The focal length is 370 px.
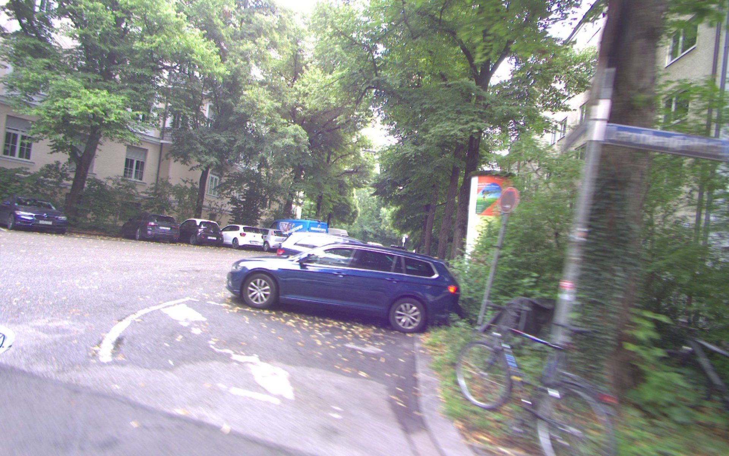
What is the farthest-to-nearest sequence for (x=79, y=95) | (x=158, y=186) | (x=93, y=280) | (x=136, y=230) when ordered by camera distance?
(x=158, y=186)
(x=136, y=230)
(x=79, y=95)
(x=93, y=280)

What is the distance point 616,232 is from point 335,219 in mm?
52666

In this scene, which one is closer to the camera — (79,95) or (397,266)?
(397,266)

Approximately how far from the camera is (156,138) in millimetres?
27454

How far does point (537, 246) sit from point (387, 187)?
30.7 metres

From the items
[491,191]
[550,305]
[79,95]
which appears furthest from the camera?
[79,95]

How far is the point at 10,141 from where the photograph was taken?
22.1 metres

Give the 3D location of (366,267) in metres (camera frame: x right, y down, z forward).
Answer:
(0.01, 0.53, 7.07)

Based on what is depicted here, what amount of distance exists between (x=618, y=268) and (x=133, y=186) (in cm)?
2434

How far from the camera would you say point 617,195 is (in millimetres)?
3720

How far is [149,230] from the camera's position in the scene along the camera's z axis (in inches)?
707

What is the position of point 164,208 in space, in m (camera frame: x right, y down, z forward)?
(-12.44, -1.75, 23.17)

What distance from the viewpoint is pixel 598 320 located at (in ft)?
12.0

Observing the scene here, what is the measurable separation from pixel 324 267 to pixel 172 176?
2605 cm

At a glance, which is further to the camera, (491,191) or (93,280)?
(491,191)

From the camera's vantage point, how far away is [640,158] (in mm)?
3706

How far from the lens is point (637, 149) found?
10.5ft

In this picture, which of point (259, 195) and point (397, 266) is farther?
point (259, 195)

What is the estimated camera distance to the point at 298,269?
6.95m

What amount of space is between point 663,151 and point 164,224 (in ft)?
64.6

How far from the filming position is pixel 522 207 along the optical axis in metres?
6.55

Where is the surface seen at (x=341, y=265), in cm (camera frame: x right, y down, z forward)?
(-56, 59, 858)

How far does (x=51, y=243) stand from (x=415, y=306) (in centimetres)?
1144
